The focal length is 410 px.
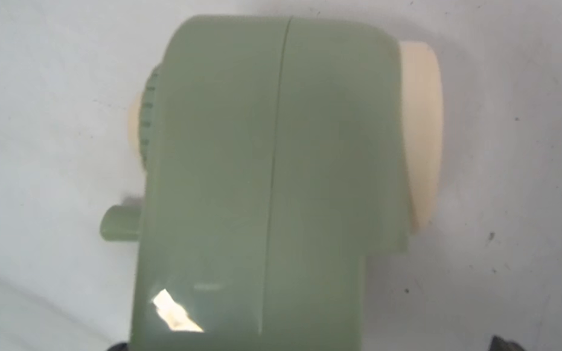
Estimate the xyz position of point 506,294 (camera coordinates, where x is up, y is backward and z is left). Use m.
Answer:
(-0.035, -0.127, -0.072)

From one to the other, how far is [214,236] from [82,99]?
0.093 m

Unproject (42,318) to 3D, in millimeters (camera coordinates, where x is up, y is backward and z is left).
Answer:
(-43, -147, 79)

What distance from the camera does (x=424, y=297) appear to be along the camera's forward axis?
130 mm

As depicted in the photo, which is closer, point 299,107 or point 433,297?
point 299,107

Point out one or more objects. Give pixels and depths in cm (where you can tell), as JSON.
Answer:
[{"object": "cream disc", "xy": [424, 131]}, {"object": "green pencil sharpener", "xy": [270, 181], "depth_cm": 8.3}, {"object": "crank stub", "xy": [121, 226]}]

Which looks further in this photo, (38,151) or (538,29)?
(38,151)

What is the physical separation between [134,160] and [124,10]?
0.167 ft

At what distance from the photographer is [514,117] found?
12.7 cm

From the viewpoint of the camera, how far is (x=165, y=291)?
84mm

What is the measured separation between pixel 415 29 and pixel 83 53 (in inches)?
4.62

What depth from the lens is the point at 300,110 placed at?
0.279 feet

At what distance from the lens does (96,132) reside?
0.146 metres

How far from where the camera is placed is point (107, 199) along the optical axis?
5.71 inches

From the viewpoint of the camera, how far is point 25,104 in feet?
0.492

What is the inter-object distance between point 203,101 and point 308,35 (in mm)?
27

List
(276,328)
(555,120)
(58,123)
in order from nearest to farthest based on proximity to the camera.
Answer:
(276,328)
(555,120)
(58,123)

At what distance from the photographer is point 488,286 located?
5.02 inches
